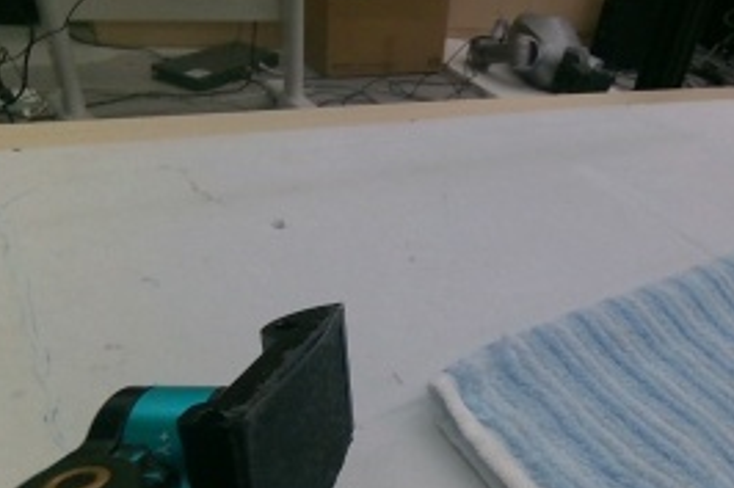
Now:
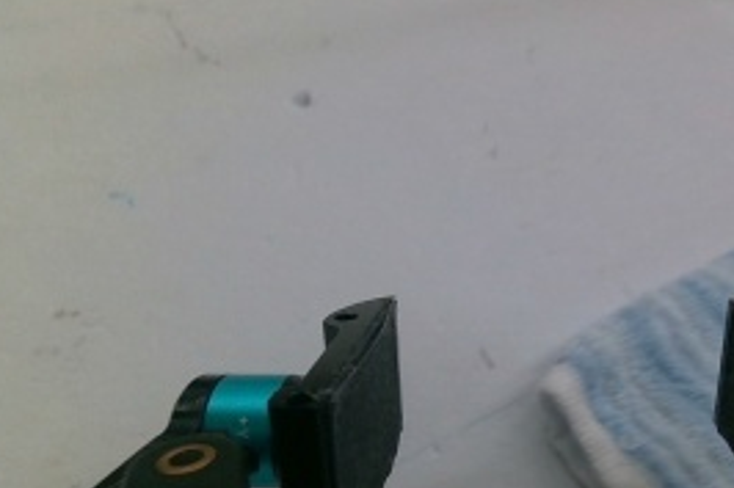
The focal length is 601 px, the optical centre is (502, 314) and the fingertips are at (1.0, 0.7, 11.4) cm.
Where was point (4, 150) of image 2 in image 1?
[69, 251]
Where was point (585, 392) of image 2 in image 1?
[459, 390]
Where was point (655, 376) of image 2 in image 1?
[507, 382]
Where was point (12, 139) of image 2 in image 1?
[75, 245]
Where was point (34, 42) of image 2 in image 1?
[90, 187]
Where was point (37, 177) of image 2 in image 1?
[92, 268]
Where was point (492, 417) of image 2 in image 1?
[400, 411]
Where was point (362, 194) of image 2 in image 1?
[318, 282]
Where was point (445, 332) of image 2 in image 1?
[370, 363]
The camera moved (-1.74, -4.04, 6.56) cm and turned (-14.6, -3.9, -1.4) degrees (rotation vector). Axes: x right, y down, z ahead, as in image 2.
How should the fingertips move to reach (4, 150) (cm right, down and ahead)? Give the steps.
Same point in image 1: (69, 251)
Lens distortion: small
Without the rotation = (69, 251) rotated by (14.6, 3.9, 1.4) degrees = (108, 85)
Parallax in x = 108 - 4 = 104 px
Pixels from centre = 108 - 502 = -394 px
Depth = (focal length * move right - pixels from centre * move ahead) / parallax = (601 * (-1.74) - (-394) * 6.56) / 104 = (-1045.74 - (-2584.64)) / 104 = 1538.9 / 104 = 14.8 cm
Right of the camera = (x - centre x) * depth / focal length = (4 - 502) * 14.8 / 601 = -12.3 cm
Down from the camera = (y - centre y) * depth / focal length = (150 - 314) * 14.8 / 601 = -4.0 cm
Offset = (right, down, depth) - fingertips = (-12.3, -4.0, 14.8) - (1.0, 0.7, 11.4) = (-13.3, -4.7, 3.4) cm
Is that point where the fingertips would close? no
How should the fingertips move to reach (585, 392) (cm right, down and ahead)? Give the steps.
Same point in image 1: (459, 390)
Lens distortion: small
Without the rotation = (459, 390) rotated by (14.6, 3.9, 1.4) degrees = (500, 235)
Parallax in y = 235 - 392 = -157 px
Pixels from centre = 235 - 314 = -79 px
Depth = (focal length * move down - pixels from centre * move ahead) / parallax = (601 * (-4.04) - (-79) * 6.56) / (-157) = (-2428.04 - (-518.24)) / (-157) = -1909.8 / (-157) = 12.2 cm
Right of the camera = (x - centre x) * depth / focal length = (585 - 502) * 12.2 / 601 = 1.7 cm
Down from the camera = (y - centre y) * depth / focal length = (392 - 314) * 12.2 / 601 = 1.6 cm
Offset = (right, down, depth) - fingertips = (1.7, 1.6, 12.2) - (1.0, 0.7, 11.4) = (0.7, 0.9, 0.8) cm
Is that point where the fingertips would close? maybe
